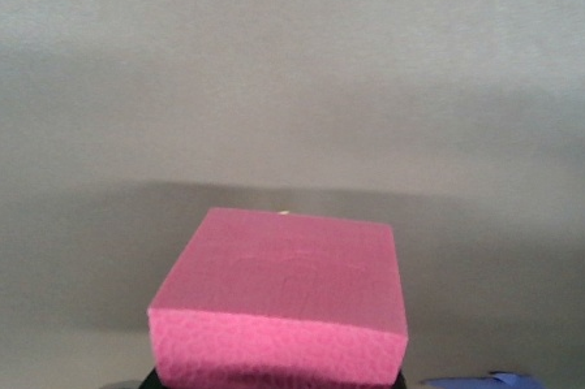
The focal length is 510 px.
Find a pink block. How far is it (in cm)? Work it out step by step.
Pixel: (278, 324)
Edge pixels: (154, 349), (403, 349)
Span in pixels = 403 - 154 = 249 px
True span ~ 5.8 cm
Distance from the camera = focal length * true span / span in pixels = 510 * 5.8 / 249 = 11.9 cm
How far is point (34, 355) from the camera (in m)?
0.240
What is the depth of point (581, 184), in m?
0.248
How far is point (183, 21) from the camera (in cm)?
20.9
